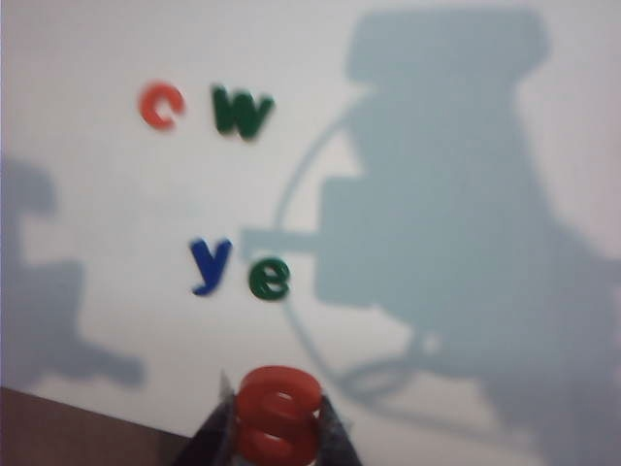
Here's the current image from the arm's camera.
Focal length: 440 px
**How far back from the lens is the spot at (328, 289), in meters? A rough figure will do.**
The camera is separated from the spot at (328, 289) by 0.23 m.

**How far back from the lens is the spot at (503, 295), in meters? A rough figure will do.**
The camera is separated from the spot at (503, 295) by 0.21 m.

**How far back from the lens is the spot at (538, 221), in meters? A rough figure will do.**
The camera is separated from the spot at (538, 221) by 0.20 m.

